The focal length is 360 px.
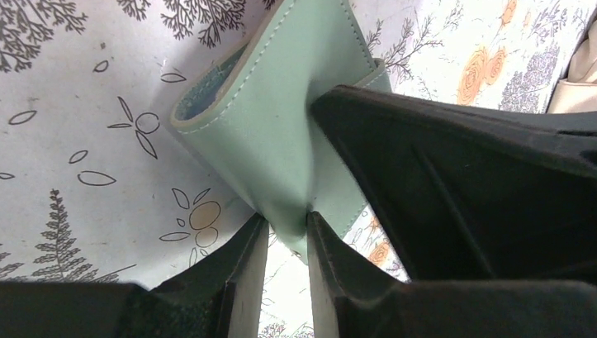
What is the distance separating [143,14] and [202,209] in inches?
2.59

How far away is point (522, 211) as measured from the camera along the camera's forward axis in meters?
0.105

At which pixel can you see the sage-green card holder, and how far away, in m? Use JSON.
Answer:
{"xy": [271, 118], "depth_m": 0.115}

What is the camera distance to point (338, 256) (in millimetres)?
95

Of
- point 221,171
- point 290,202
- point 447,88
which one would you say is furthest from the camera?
point 447,88

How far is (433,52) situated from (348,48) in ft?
0.293

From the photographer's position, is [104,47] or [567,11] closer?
[104,47]

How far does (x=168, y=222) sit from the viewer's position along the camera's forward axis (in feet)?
0.392

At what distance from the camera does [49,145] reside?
0.086 meters

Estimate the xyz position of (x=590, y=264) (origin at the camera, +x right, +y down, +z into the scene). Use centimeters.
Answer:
(7.6, 2.5, 9.2)

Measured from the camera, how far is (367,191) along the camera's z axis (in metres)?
0.125

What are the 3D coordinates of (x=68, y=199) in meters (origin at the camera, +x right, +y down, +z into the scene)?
(-0.062, 0.008, 0.094)

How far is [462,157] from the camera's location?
0.108m

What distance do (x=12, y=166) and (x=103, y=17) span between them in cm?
4.2

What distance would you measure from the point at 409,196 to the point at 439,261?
0.97 inches

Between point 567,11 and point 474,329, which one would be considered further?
point 567,11

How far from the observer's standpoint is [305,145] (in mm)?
133

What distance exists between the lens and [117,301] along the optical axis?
32 millimetres
